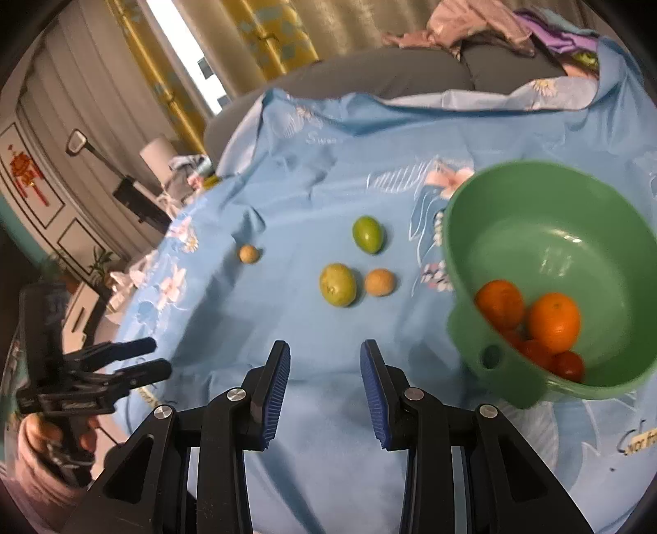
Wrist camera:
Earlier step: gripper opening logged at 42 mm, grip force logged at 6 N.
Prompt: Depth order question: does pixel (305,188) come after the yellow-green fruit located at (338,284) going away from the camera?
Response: yes

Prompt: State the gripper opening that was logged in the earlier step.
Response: 42 mm

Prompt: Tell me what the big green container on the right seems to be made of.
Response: It seems to be made of plastic.

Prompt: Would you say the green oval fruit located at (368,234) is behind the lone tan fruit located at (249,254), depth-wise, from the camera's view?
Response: no

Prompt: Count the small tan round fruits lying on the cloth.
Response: There are two small tan round fruits on the cloth.

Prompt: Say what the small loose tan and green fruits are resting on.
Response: the blue floral cloth

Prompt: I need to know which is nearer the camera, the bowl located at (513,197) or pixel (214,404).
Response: pixel (214,404)

